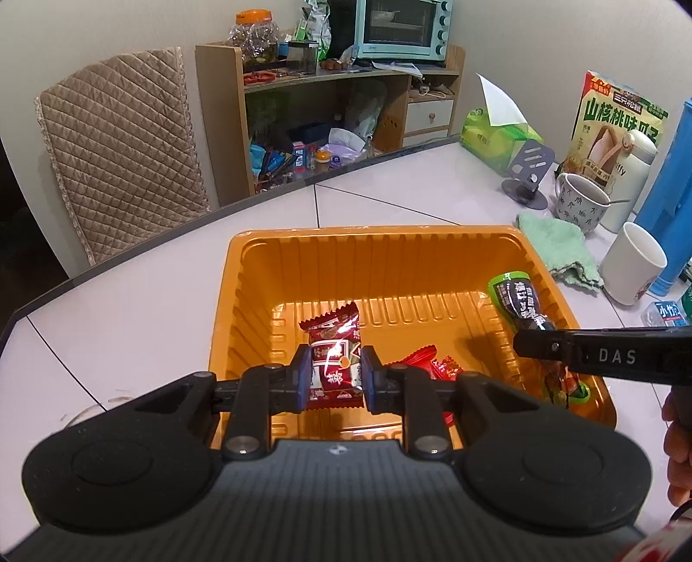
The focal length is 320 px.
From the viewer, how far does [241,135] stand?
0.76 m

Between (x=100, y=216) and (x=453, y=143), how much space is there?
0.94m

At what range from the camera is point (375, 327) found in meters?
0.28

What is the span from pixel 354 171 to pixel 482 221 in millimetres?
204

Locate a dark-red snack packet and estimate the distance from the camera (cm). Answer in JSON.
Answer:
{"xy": [333, 345], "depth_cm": 15.6}

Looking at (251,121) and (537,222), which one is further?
(251,121)

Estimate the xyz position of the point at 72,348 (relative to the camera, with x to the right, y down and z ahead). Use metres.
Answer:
(-0.272, 0.076, 0.240)

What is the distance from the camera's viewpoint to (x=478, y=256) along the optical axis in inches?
11.47

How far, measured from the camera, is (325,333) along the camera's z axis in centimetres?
16.3

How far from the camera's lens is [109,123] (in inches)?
24.69

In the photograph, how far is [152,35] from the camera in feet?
2.21

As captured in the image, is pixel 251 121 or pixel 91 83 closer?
pixel 91 83

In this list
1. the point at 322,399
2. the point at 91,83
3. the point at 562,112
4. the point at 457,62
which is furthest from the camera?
the point at 457,62

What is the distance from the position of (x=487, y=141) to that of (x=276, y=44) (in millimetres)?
692

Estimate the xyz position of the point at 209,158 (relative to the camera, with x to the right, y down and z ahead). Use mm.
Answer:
(-494, -440, 1109)

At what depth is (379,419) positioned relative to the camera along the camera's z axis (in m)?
0.22

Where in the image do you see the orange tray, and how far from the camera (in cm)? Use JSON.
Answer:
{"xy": [371, 242], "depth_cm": 27.2}

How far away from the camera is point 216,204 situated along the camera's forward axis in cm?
122.1

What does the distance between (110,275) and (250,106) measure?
966mm
